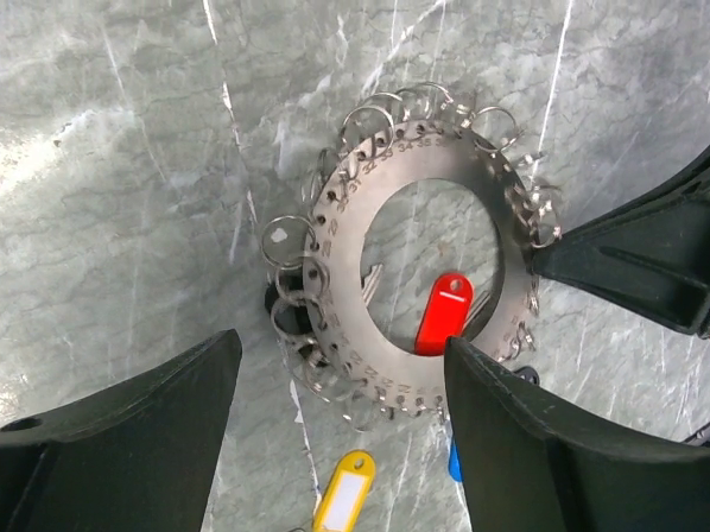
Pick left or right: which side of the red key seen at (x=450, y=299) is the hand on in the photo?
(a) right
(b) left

b

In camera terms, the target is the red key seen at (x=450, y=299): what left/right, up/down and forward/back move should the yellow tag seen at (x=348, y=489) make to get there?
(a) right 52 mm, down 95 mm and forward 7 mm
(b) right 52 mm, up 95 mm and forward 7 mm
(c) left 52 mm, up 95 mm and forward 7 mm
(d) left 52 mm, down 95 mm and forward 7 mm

b

